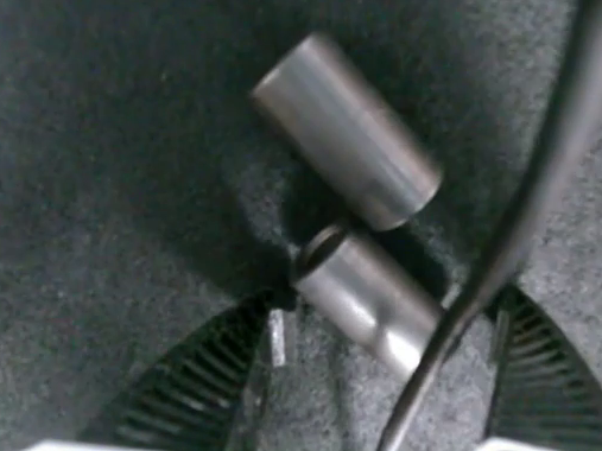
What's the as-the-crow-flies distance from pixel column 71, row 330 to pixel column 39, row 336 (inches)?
0.3

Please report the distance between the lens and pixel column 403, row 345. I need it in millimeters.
111

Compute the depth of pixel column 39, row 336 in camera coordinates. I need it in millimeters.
135

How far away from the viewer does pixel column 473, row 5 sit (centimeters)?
9.6

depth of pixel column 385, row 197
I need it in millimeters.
99

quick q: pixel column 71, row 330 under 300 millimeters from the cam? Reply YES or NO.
YES.

